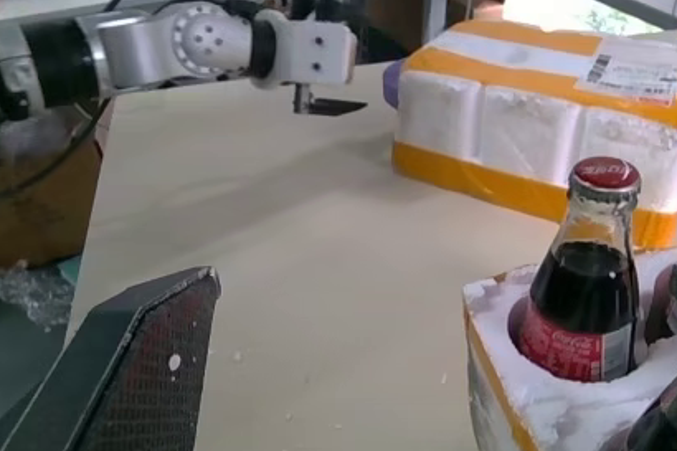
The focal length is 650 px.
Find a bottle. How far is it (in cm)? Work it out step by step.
Location: (580, 321)
Endpoints: (572, 379), (594, 157)
Apparent size = sqrt((594 - 572)**2 + (379 - 157)**2) = 223 px
Real size ~ 8.5 cm
Depth = focal length * real size / apparent size = 650 * 8.5 / 223 = 24.8 cm
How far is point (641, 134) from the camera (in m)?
0.447
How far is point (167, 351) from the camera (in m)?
0.080
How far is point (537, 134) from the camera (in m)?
0.482
